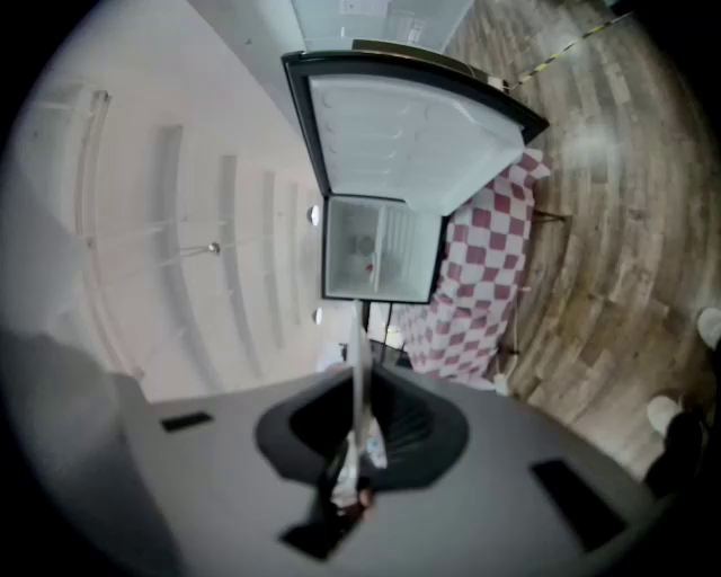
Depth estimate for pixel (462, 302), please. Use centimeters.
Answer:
Around 58.5 cm.
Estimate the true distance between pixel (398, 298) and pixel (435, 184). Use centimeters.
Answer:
Straight line: 42.9 cm.
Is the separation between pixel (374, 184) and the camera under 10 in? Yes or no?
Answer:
no
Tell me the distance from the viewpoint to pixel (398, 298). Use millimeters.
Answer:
Estimated at 676 mm.
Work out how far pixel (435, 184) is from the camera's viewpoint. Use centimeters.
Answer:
42.1 cm from the camera.
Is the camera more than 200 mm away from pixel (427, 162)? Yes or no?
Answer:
yes
